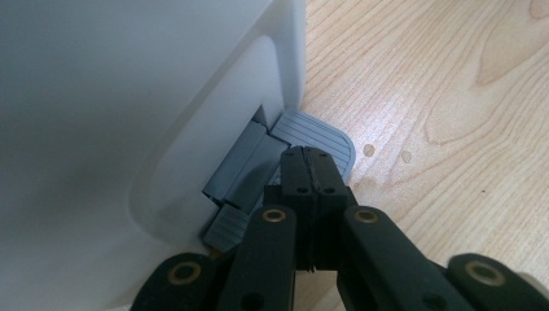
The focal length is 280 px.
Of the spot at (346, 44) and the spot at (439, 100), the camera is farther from the spot at (346, 44).
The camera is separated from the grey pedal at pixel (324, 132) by 11.5 centimeters.
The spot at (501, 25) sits 14.5 centimeters from the camera.
